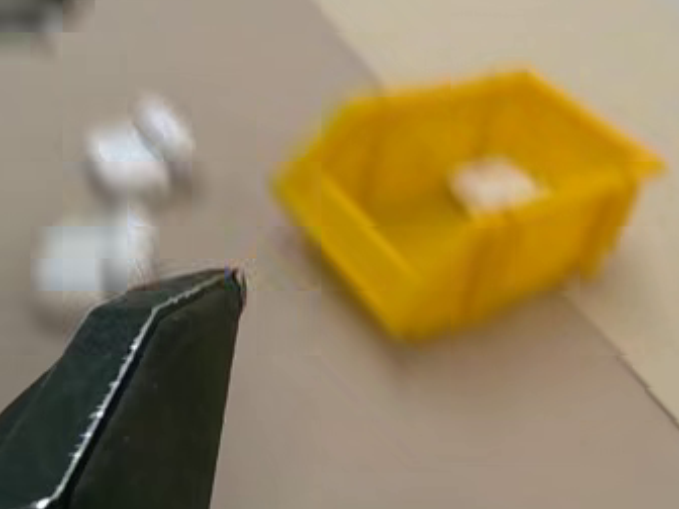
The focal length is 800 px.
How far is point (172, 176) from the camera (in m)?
0.440
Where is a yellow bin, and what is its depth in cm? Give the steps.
Location: (564, 156)
Opposite edges: (375, 95), (561, 281)
Size in the image = √((561 − 375)² + (281 − 95)²) = 263 px
Real size ≈ 13.9 cm
Depth = focal length × real size ÷ size in the image = 800 × 13.9 ÷ 263 = 42.3 cm
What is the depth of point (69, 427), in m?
0.061
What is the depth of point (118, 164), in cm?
42.8
